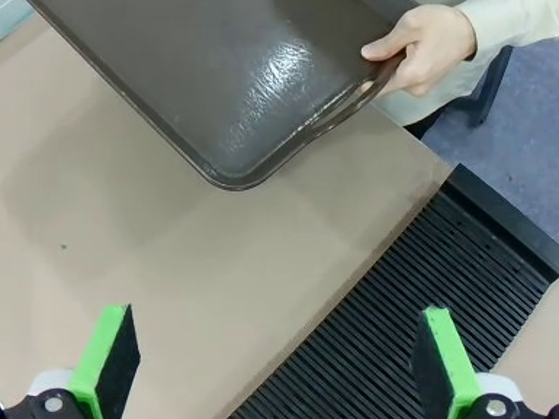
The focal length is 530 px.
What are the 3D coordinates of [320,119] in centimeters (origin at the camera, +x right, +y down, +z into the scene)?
(3.6, -7.9, 45.9)

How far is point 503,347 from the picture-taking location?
0.541 meters

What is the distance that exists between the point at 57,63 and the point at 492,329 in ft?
2.243

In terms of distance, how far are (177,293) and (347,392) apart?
21.8cm

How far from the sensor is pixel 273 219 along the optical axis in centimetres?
61.6

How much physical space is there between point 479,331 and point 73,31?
1.786 feet

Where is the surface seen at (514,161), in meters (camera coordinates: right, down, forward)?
(0.792, -0.151, 1.642)

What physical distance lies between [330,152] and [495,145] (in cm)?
122.6

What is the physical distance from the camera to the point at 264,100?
1.563 feet

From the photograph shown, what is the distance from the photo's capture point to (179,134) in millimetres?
447

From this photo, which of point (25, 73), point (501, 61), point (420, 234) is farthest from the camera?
point (501, 61)

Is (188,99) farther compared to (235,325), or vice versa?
(235,325)

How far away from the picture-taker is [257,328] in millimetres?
571

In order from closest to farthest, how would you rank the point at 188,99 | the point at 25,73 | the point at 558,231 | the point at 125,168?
the point at 188,99, the point at 125,168, the point at 25,73, the point at 558,231

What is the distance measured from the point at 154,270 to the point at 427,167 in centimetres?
35.5

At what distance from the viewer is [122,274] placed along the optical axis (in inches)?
23.30

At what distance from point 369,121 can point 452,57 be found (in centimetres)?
20.0

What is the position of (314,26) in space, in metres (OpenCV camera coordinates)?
(0.037, -0.189, 0.522)

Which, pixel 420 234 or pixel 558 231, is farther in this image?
pixel 558 231

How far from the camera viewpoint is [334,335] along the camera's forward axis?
1.806 ft

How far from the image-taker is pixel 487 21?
0.473 m

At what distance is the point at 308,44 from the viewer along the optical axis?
1.678ft

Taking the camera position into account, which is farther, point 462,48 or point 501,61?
point 501,61
